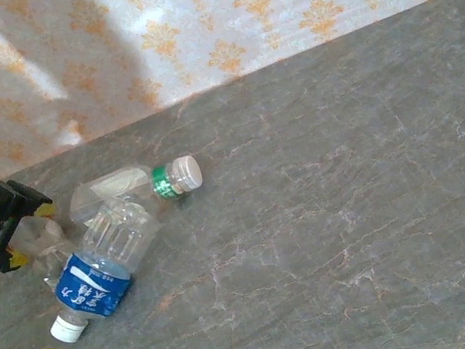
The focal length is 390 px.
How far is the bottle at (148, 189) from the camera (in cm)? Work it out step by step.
Real span ≈ 16.6 cm
Edges: (70, 204), (201, 180)
Span in the image = √((201 - 70)² + (204 - 180)²) = 133 px
Distance from the camera = focal length × real span / span in the image = 390 × 16.6 / 133 = 48.7 cm
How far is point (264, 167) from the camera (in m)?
0.47
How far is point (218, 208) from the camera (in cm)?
45.8
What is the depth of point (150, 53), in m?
0.56
